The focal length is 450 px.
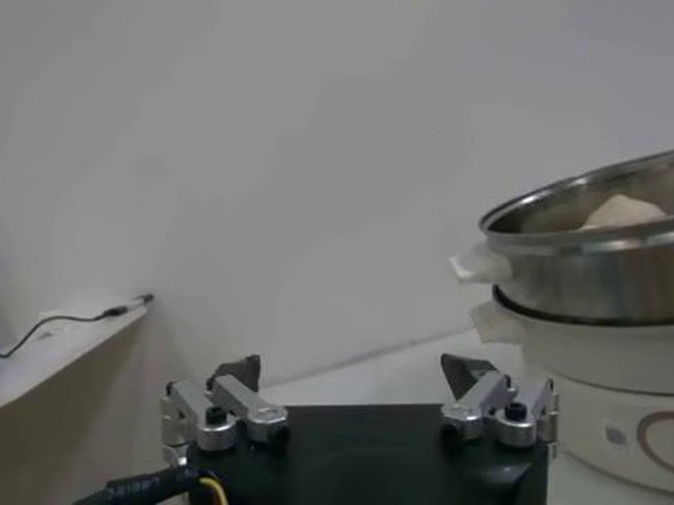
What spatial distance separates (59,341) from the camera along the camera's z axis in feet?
2.102

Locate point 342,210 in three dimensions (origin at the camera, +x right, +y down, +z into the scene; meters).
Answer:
(0.009, -0.068, 0.744)

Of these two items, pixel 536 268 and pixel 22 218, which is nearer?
pixel 536 268

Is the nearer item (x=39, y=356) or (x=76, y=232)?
(x=39, y=356)

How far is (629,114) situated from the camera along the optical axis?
2.302 feet

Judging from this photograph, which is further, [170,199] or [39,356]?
[170,199]

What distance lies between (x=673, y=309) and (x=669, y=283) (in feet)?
0.057

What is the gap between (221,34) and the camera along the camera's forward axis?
705 mm

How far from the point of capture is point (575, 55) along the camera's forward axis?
702 mm

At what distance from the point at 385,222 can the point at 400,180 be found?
72 millimetres

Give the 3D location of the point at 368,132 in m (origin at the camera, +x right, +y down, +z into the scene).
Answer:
(0.050, -0.190, 0.725)

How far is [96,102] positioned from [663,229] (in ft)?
2.522

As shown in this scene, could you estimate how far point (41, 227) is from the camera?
0.753 metres

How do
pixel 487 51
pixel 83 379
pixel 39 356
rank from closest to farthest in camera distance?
pixel 39 356 < pixel 487 51 < pixel 83 379

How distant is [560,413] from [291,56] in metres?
0.607

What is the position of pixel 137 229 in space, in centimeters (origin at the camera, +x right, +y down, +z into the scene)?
(-33.5, -3.8, 75.1)

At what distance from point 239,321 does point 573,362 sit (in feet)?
1.810

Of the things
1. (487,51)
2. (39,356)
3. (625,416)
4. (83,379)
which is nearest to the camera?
(625,416)

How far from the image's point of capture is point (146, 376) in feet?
2.596

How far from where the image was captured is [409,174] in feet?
2.410

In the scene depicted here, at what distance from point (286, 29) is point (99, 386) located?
26.99 inches

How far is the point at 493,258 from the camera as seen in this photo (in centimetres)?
39.4

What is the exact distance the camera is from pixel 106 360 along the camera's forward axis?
0.784 m
